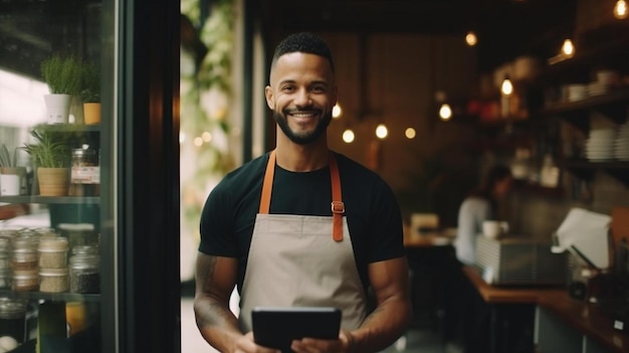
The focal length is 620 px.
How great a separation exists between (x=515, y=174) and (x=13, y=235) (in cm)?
555

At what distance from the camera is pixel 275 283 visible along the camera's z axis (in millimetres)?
1808

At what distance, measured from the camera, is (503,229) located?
186 inches

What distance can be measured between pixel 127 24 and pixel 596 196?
368cm

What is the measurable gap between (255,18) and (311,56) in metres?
4.88

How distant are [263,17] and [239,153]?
4.97 ft

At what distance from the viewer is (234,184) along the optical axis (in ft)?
6.13

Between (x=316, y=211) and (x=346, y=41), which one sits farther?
(x=346, y=41)

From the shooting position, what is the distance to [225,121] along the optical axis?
5887 millimetres

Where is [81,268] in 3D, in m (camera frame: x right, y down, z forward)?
(-0.70, 0.27, 1.87)

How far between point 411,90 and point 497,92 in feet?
5.66

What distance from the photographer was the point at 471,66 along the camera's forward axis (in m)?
8.56

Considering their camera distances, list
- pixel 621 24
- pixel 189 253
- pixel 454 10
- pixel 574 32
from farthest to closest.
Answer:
pixel 454 10 > pixel 189 253 > pixel 574 32 > pixel 621 24

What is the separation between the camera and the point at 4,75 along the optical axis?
1.87 metres

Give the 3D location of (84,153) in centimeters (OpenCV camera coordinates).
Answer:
(-69, -7, 187)

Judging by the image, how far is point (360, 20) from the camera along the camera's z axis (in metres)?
8.33

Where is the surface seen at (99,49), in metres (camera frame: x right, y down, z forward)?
(-0.63, -0.37, 1.84)

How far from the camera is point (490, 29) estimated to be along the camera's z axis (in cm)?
761

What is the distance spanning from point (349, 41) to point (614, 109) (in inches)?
208

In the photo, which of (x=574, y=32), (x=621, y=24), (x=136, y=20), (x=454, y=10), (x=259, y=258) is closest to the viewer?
(x=136, y=20)

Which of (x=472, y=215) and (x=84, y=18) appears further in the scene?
(x=472, y=215)

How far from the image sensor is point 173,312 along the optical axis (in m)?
1.70
